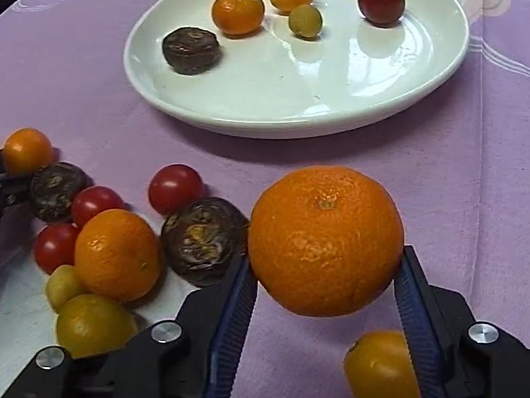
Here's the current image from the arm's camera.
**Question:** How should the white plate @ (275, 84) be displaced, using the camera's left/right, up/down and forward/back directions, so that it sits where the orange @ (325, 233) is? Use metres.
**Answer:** 0.034 right / 0.067 down / 0.169 back

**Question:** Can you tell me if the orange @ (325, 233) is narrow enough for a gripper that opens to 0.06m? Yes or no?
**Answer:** Yes

